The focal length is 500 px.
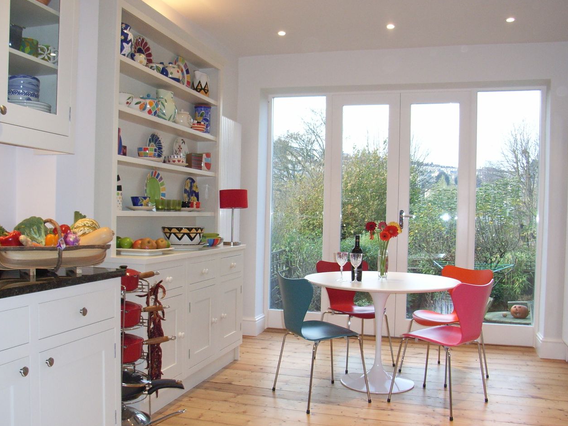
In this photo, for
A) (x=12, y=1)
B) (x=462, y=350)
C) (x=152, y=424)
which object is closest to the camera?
(x=12, y=1)

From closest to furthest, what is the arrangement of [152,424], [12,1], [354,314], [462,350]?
[12,1]
[152,424]
[354,314]
[462,350]

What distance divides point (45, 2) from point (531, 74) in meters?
3.98

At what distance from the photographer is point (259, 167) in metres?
5.12

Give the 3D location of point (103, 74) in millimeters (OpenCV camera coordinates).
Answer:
(-1028, -790, 2838)

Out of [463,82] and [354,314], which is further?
[463,82]

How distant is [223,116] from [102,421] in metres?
3.08

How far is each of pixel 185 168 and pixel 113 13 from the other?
119 centimetres

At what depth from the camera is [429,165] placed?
195 inches

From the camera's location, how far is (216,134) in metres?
4.11

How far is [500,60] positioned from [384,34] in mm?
1127

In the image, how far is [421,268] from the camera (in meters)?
4.95

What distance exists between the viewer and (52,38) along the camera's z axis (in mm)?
2369

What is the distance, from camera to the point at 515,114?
4.81 metres

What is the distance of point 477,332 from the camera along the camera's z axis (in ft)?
10.4

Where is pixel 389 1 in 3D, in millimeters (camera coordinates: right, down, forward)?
(769, -1538, 3659)

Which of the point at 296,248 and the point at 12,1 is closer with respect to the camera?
the point at 12,1

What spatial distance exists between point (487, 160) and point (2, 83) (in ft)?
13.7

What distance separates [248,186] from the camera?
5.12 meters

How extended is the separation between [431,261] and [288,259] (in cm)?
145

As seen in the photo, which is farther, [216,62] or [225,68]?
[225,68]

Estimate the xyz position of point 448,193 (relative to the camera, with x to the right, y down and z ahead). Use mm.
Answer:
(1611, -194, 4909)

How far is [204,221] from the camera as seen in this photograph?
425 centimetres
